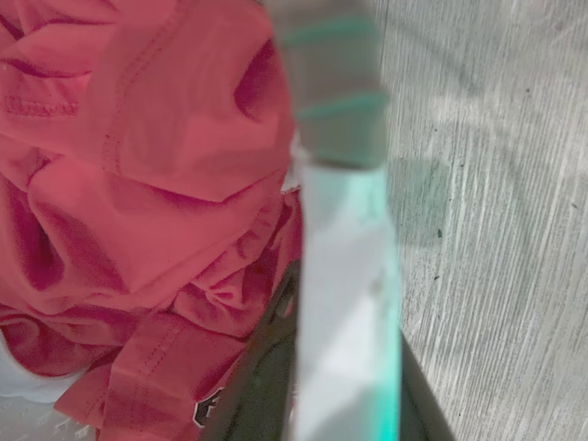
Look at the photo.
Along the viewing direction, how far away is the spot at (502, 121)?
158 mm
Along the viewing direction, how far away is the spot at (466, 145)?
165 mm
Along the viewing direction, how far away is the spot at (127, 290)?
171 mm
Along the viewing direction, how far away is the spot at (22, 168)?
159 mm
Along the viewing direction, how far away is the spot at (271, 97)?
132 mm
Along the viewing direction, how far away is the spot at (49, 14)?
143 mm
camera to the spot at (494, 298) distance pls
189 mm
